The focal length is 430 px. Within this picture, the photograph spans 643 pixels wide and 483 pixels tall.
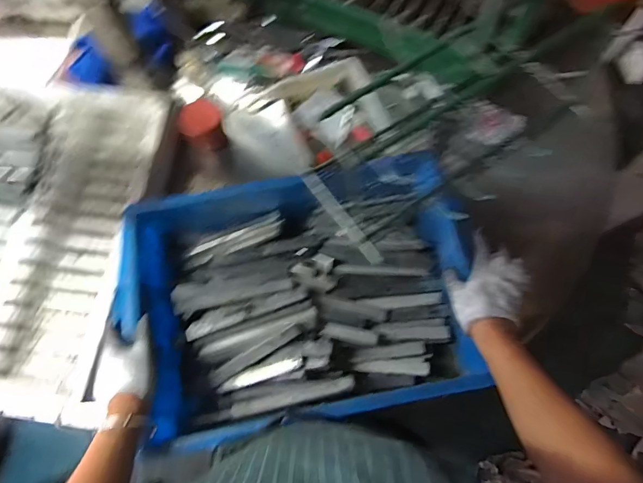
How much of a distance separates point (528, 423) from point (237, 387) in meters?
0.384

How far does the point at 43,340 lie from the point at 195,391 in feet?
0.847

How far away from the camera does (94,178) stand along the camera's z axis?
775 millimetres

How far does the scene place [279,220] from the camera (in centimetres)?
69.1

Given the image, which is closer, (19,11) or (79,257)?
(79,257)

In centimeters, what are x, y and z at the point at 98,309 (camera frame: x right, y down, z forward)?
(-34.6, 10.6, 67.0)

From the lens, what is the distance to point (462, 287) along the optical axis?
558mm

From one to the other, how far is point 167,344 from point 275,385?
0.590 ft

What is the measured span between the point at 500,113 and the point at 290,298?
1.601 feet

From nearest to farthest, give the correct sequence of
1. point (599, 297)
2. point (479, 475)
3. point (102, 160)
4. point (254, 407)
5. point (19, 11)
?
point (254, 407) → point (102, 160) → point (19, 11) → point (479, 475) → point (599, 297)

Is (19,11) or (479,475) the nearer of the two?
(19,11)

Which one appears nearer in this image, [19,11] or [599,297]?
[19,11]

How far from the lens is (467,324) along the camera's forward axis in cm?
54.0

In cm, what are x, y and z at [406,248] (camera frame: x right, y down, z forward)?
(13.3, 1.1, 67.5)

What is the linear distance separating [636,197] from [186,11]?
114.0 centimetres

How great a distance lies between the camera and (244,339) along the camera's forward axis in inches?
24.78

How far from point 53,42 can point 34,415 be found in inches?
32.83

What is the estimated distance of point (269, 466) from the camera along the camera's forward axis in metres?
0.330

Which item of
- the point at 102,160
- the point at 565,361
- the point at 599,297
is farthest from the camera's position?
the point at 599,297

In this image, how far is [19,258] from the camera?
2.298ft

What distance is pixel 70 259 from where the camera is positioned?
0.718 meters

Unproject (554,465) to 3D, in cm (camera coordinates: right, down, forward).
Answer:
(22.9, 22.0, 42.4)

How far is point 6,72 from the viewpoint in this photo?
1039 millimetres
